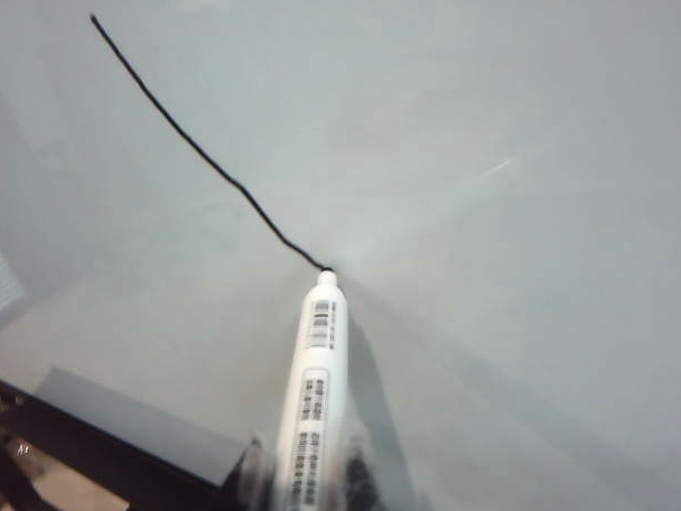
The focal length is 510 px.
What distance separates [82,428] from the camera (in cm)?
47.0

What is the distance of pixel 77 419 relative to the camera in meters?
0.481

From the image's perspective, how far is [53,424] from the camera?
19.11 inches

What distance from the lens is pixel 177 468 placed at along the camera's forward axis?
1.298 ft

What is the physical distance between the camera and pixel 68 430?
472mm

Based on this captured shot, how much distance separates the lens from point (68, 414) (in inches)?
19.32
